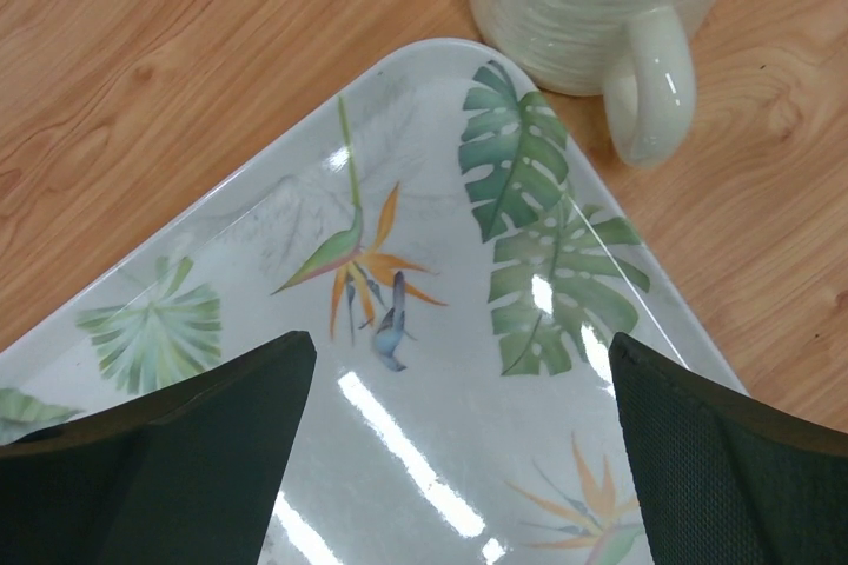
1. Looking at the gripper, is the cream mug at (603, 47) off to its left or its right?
Right.
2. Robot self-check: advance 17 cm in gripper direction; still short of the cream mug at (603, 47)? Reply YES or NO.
NO
